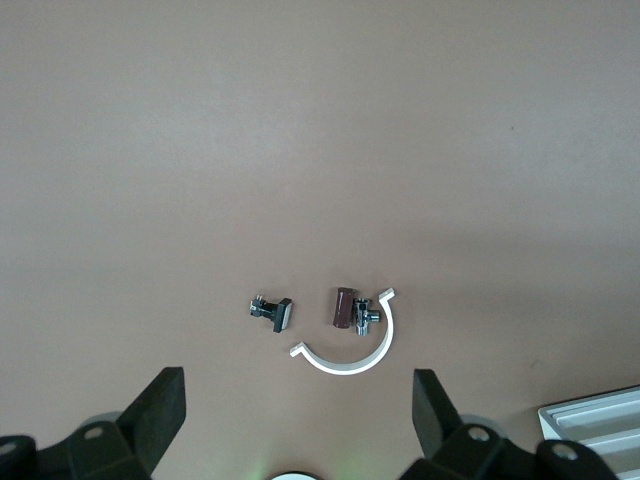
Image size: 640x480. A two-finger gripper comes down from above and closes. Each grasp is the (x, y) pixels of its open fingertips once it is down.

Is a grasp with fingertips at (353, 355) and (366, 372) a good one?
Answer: Yes

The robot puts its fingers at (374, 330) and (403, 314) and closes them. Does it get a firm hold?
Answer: Yes

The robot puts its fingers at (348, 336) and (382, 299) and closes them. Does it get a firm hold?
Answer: No

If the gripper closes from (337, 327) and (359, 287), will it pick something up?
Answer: Yes

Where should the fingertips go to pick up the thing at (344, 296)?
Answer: [[332, 293], [376, 325]]

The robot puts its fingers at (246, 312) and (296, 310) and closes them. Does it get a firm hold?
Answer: Yes

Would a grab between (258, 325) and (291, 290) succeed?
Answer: Yes

